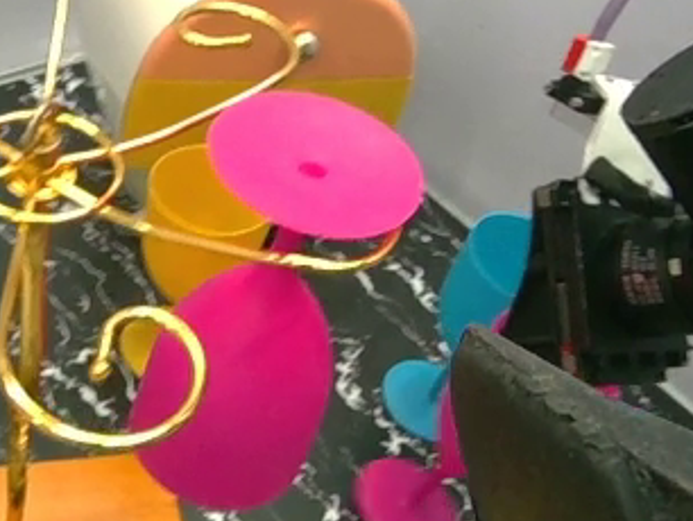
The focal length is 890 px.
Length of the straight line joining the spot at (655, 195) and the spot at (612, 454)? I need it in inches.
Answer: It's about 14.6 in.
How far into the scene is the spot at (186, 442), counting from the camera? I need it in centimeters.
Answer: Around 36.5 cm.
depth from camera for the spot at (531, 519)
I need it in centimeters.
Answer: Estimated at 11.6 cm.
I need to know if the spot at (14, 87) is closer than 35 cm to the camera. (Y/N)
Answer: N.
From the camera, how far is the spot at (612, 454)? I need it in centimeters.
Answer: The camera is 9.4 cm from the spot at (612, 454).
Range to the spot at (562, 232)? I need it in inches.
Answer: About 17.2 in from the camera.
